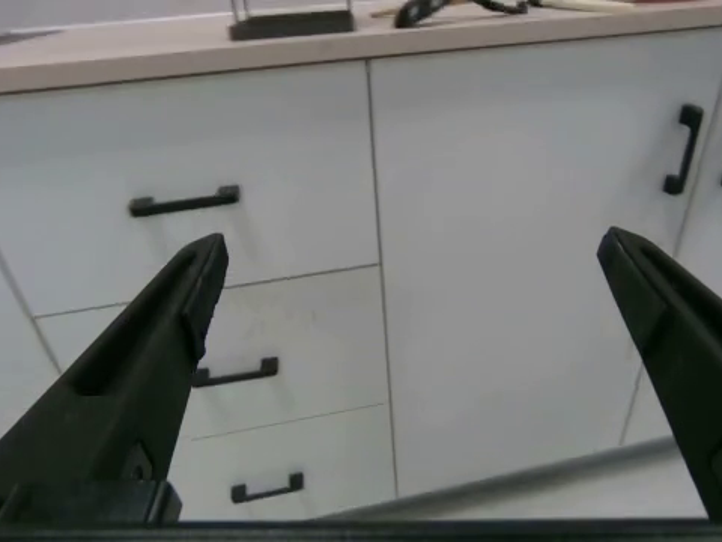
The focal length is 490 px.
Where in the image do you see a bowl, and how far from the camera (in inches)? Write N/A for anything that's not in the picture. N/A
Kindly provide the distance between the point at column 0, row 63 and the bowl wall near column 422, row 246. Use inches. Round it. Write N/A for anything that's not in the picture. N/A
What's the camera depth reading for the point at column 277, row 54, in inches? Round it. 17 inches
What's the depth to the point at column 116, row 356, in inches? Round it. 4 inches
